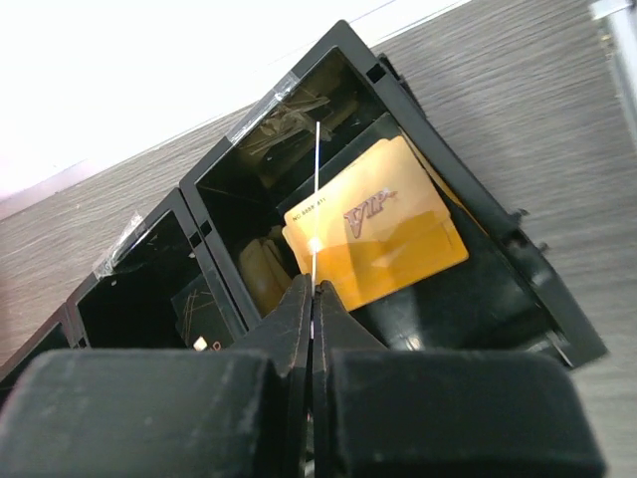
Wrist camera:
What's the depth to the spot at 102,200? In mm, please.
370
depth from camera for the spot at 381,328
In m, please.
0.227
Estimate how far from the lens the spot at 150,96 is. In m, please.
0.320
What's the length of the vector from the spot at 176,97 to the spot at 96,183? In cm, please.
12.8
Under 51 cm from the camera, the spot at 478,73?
yes
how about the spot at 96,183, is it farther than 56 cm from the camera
no
